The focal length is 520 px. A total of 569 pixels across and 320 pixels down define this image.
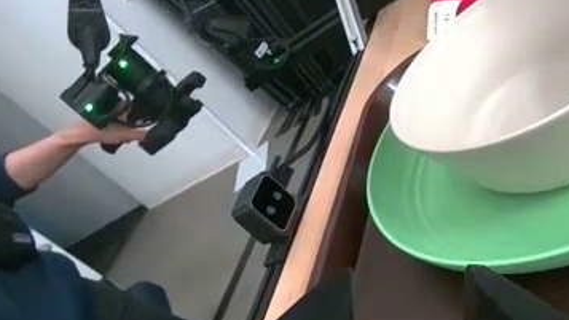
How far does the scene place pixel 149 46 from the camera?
309.6cm

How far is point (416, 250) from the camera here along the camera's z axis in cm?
27.0

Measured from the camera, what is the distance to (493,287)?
0.085 metres

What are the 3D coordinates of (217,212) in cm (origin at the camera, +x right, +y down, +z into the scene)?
(-37.4, 30.9, 304.5)

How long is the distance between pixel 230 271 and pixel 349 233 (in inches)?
82.86

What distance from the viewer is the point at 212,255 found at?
105.73 inches

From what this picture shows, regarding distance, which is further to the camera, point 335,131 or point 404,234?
point 335,131

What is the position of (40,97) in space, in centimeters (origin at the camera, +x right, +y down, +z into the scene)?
(-150.9, -37.9, 349.7)

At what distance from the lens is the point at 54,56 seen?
3251mm

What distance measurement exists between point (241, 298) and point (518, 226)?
78.79 inches

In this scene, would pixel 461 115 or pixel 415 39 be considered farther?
pixel 415 39

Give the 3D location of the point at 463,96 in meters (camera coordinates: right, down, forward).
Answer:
(0.126, -0.045, 0.353)

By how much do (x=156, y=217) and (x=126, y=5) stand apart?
145.6 cm

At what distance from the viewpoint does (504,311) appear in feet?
0.243

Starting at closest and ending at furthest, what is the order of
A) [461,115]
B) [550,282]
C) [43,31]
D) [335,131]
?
[550,282]
[461,115]
[335,131]
[43,31]

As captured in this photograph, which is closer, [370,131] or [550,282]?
[550,282]

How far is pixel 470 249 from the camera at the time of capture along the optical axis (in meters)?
0.274

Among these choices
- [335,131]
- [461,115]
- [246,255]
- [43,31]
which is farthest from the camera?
[43,31]

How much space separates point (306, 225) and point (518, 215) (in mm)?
211

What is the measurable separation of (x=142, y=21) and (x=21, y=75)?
899mm

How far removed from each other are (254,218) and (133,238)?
356.7 cm

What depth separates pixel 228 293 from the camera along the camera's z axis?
2282 mm

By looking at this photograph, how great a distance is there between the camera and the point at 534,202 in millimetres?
276
